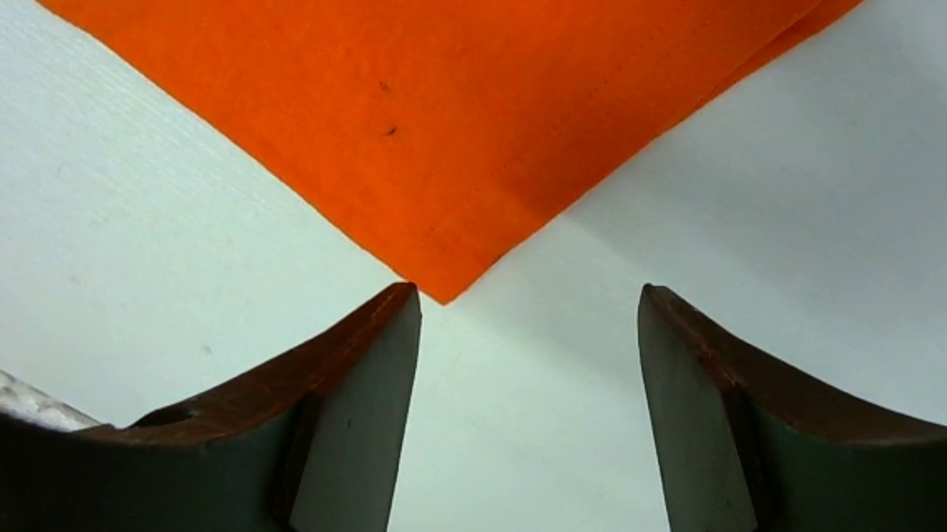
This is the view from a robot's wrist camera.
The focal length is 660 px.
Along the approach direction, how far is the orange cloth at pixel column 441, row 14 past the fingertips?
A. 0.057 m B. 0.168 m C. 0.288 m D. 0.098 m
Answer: A
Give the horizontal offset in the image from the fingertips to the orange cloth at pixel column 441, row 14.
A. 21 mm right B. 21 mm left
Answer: B
